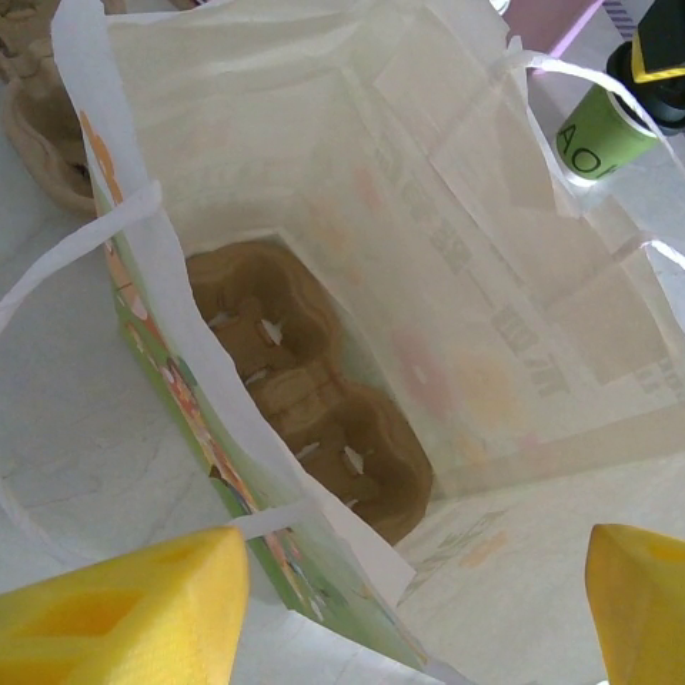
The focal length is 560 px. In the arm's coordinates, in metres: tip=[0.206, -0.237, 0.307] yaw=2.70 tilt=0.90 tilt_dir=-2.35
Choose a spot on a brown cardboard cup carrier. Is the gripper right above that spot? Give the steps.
Brown cardboard cup carrier: pixel (307, 386)
Where the gripper would land: (230, 563)
Gap right in the picture ≈ 0.031 m
Gap up in the picture ≈ 0.103 m
Picture right, in the arm's axes = (cos(yaw), sin(yaw)) = (cos(2.70), sin(2.70)) = (-0.904, 0.427)
Picture up, in the arm's axes = (-sin(yaw), cos(yaw)) = (-0.427, -0.904)
Move = gap right · picture right + gap up · picture up = 0.031 · (-0.904, 0.427) + 0.103 · (-0.427, -0.904) = (-0.072, -0.080) m
Goal = tip + move = (0.206, -0.237) + (-0.072, -0.080) = (0.134, -0.317) m
Length of the move = √((-0.072)² + (-0.080)²) = 0.108 m
Lined up (within 0.02 m)? 0.108 ≥ 0.02, so no
